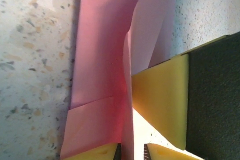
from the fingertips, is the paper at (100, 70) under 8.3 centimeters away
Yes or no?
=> yes
